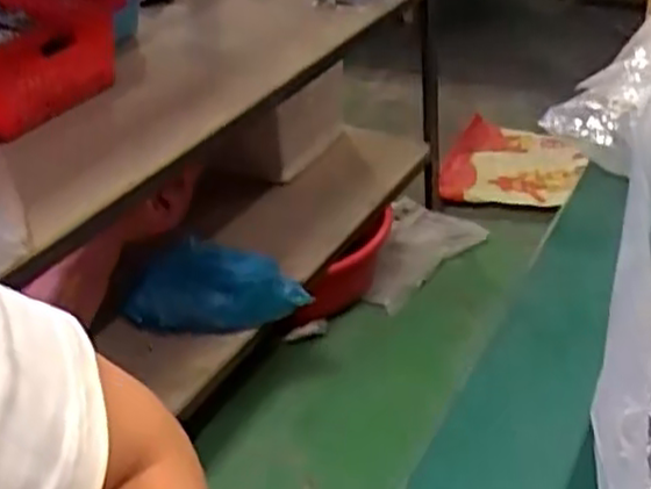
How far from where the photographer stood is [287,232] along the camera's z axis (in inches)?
67.01

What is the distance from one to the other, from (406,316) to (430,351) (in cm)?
14.7

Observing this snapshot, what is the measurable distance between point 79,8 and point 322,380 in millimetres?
766

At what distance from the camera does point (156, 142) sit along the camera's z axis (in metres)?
1.202

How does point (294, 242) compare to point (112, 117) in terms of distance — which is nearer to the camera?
point (112, 117)

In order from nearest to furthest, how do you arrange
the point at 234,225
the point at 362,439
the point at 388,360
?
the point at 362,439
the point at 388,360
the point at 234,225

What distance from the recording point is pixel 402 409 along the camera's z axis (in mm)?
1406

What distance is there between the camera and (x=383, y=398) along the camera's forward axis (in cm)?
146.1

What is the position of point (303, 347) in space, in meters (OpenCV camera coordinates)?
(-0.041, 0.196, 1.580)

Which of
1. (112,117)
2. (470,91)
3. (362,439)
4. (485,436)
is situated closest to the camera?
(485,436)

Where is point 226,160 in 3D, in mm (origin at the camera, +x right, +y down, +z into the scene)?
(-186, -156, 1547)

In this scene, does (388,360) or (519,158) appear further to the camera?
(519,158)

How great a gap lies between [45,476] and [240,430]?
1190 mm

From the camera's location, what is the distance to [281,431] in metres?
1.445

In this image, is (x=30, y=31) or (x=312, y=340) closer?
(x=30, y=31)

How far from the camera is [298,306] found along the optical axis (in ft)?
4.310

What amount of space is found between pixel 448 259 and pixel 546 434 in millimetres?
1287

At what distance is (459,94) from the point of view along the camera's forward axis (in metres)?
2.523

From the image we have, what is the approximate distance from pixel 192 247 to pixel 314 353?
15.03 inches

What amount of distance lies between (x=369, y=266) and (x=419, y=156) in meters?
0.252

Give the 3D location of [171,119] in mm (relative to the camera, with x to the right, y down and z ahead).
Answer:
(-225, -183, 1204)

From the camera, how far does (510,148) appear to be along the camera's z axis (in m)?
1.910

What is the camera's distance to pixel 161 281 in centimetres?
137.0
